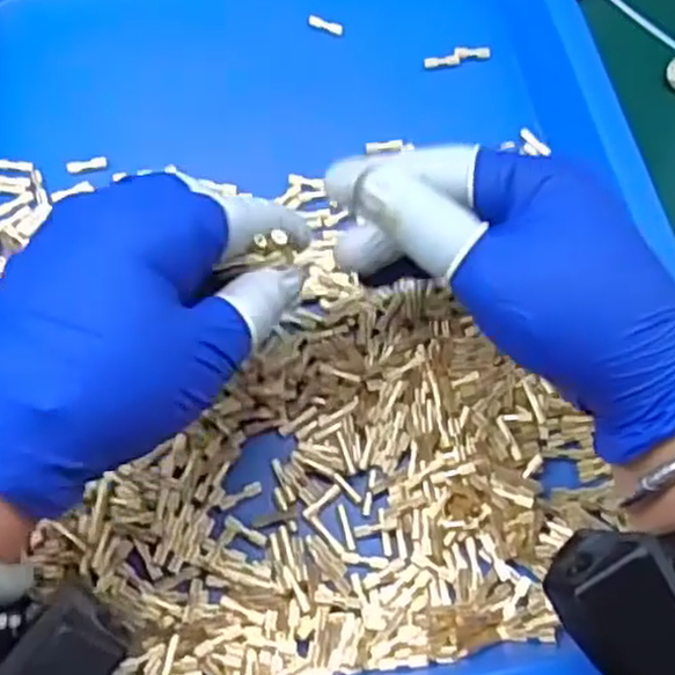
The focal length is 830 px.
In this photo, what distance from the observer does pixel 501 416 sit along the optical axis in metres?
0.318

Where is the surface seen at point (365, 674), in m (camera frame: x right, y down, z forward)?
(0.010, 0.114, 0.288)

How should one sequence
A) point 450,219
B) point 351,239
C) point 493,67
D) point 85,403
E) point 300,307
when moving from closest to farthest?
point 85,403 → point 450,219 → point 351,239 → point 300,307 → point 493,67

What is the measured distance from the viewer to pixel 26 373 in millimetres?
204

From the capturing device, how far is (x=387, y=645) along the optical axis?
290mm

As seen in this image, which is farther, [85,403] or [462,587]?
[462,587]

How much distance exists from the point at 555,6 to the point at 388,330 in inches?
6.78

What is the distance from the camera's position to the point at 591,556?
0.235 metres

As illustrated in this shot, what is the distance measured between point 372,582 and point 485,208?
0.141 meters

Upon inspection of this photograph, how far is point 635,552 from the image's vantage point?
0.746 ft

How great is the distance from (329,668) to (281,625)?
2.2 cm

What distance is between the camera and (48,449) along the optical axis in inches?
8.08

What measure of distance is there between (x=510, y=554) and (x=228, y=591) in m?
0.101

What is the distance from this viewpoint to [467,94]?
424 mm

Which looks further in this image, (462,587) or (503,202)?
(462,587)

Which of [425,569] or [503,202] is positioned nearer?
[503,202]

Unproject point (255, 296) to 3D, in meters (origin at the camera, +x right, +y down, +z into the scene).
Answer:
(-0.025, -0.012, 0.252)

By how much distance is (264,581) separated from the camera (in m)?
0.298

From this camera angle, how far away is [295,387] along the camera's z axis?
0.328 meters

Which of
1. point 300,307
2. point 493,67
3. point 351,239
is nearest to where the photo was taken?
point 351,239

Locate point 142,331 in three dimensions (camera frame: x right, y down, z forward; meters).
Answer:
(-0.050, -0.002, 0.216)

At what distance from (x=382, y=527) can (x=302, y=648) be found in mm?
50

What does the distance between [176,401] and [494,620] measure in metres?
0.147
